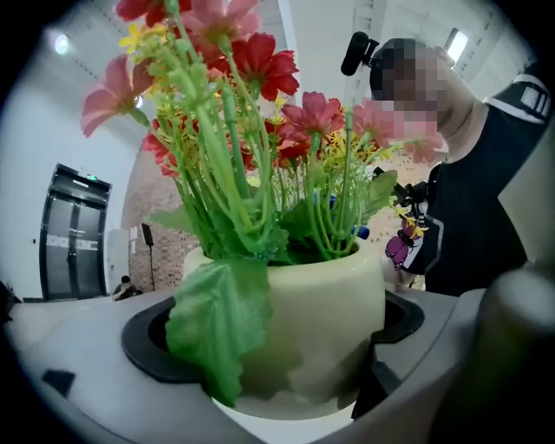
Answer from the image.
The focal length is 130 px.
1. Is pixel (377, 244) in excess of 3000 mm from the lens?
no
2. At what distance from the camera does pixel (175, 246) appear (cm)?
192 cm
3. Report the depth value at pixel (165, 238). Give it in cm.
200 cm
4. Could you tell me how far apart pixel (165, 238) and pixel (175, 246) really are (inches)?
15 in
